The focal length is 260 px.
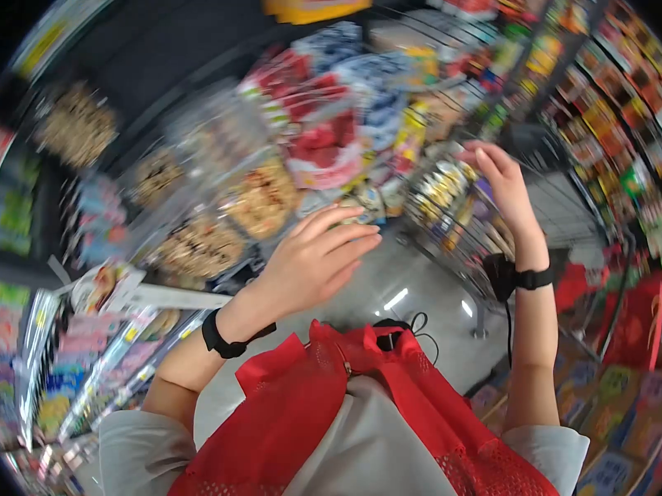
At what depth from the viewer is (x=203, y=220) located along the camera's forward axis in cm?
41.6

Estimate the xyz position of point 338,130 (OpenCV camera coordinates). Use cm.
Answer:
(1.3, -22.4, 44.8)

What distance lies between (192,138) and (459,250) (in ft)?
2.987

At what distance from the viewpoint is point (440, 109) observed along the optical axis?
0.757 m

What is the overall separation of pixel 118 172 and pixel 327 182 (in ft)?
1.698

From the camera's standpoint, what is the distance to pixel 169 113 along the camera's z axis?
1.357 feet

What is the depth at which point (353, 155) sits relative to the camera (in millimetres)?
558

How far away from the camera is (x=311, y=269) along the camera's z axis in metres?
0.236

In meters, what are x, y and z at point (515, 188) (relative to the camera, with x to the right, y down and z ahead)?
(0.223, -0.077, 0.245)

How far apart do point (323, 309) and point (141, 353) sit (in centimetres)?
94.4

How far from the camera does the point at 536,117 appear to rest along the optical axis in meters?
1.444

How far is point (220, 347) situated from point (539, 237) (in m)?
0.412

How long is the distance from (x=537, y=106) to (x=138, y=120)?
2.497 m

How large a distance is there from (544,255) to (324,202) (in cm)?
52.7

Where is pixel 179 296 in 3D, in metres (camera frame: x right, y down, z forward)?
(-0.307, 0.092, 0.441)

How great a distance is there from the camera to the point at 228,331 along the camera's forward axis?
255 mm

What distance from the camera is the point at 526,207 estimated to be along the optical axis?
0.243m

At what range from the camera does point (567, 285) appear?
0.592 m
